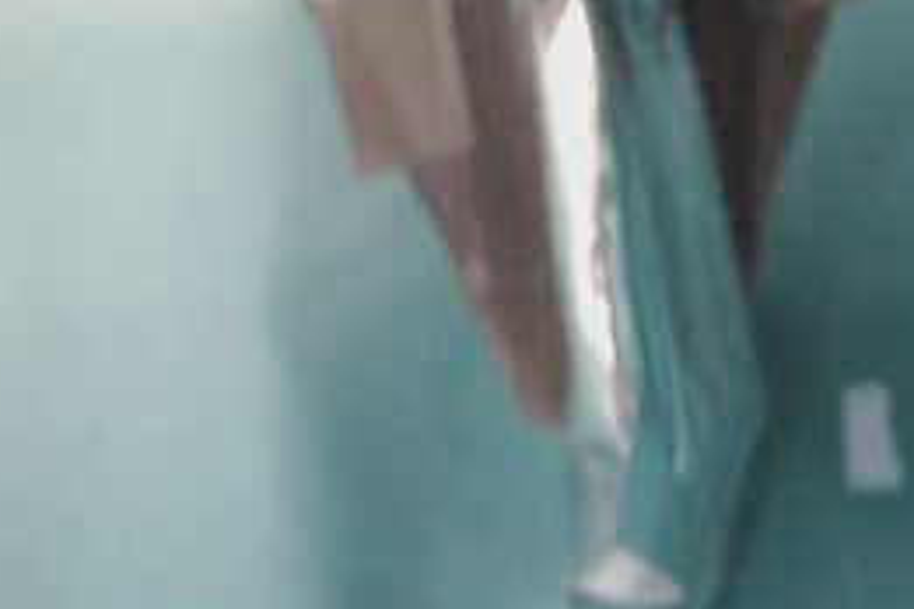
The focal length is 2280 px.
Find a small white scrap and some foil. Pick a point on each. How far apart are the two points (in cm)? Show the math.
Small white scrap: pixel (870, 442), depth ~ 40.3 cm
Foil: pixel (667, 393), depth ~ 23.8 cm
Gap across the image ~ 3.7 cm
Depth gap = 40.3 - 23.8 = 16.5 cm
Total distance = sqrt(gap across the image**2 + depth gap**2) = sqrt(3.7**2 + 16.5**2) = 16.9 cm
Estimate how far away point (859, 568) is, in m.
0.40
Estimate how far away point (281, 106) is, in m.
0.41
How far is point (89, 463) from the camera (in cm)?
39.5
